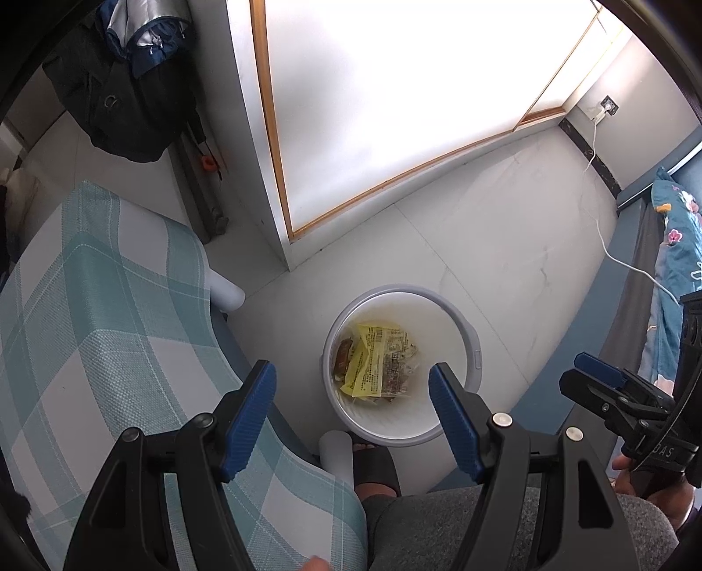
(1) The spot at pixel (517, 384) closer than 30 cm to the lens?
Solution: No
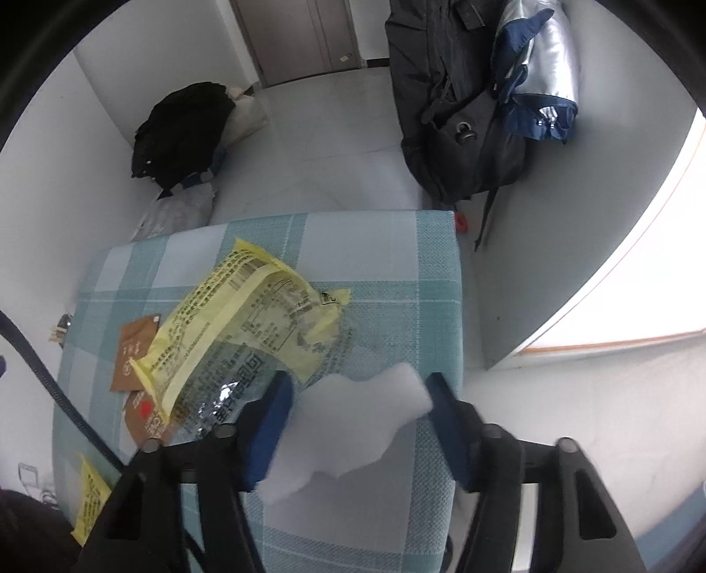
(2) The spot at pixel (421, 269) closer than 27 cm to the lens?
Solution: Yes
